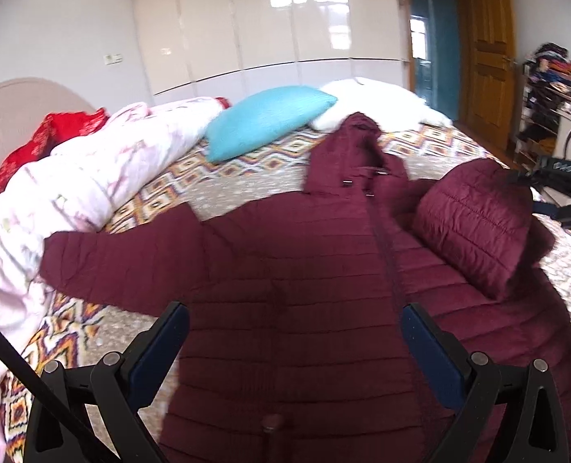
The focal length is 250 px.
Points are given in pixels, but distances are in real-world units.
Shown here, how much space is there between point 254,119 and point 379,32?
1.64 m

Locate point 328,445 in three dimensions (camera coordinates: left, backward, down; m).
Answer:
(-0.034, -0.154, 0.183)

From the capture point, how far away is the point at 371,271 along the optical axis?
0.30 meters

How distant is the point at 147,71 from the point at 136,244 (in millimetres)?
2064

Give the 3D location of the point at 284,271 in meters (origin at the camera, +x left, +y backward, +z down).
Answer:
(0.002, -0.320, 0.052)

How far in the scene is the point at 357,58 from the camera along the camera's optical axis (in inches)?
61.47

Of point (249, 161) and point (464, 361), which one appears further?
point (249, 161)

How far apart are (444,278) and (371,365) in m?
0.14

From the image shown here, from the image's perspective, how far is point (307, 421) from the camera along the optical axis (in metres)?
0.18

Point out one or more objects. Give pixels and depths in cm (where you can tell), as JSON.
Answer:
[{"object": "cluttered rack", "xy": [551, 94]}, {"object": "patterned bed cover", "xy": [232, 172], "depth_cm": 66.5}, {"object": "wooden door", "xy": [490, 53]}, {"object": "red cloth", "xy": [48, 139]}, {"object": "maroon quilted hooded jacket", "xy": [297, 286], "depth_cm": 29.9}, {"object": "turquoise pillow", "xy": [269, 123], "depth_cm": 67.9}]

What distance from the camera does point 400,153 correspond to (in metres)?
0.59

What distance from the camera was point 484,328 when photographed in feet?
0.64

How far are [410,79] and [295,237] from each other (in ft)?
8.83

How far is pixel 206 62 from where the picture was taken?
159.1 cm

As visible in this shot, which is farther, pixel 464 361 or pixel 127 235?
pixel 127 235

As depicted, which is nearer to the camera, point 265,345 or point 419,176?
point 265,345

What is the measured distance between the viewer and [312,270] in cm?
31.5

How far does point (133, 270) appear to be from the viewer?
1.107 feet
